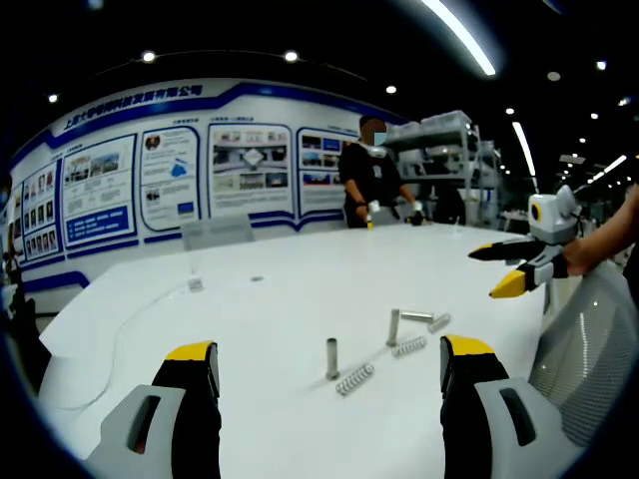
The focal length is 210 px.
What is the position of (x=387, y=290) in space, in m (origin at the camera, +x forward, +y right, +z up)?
(0.456, 0.140, -0.105)

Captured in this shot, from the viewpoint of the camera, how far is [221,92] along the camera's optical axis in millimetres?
1678

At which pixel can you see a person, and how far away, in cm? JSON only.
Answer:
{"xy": [371, 180], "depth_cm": 159.6}

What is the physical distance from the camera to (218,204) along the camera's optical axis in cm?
195.3

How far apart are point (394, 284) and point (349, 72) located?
3219 millimetres

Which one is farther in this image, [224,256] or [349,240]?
[349,240]

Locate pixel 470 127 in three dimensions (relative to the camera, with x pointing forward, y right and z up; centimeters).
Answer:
(189.8, 182.9, 147.9)

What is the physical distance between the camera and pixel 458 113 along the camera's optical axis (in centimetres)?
168.5

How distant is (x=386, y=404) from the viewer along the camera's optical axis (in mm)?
169

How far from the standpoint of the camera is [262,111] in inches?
77.83

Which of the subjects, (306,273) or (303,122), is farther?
(303,122)

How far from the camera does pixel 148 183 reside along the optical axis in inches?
58.73

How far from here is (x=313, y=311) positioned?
1.253ft

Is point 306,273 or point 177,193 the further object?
point 177,193

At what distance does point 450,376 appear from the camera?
0.218ft

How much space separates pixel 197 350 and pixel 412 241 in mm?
984

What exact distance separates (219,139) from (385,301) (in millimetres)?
2226

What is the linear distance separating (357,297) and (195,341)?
1.065 ft
